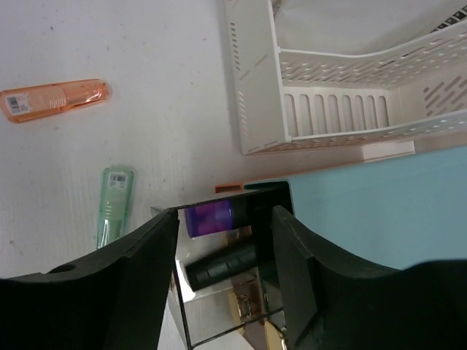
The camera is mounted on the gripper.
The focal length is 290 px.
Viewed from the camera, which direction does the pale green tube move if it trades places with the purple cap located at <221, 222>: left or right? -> right
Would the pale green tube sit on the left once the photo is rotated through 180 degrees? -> no
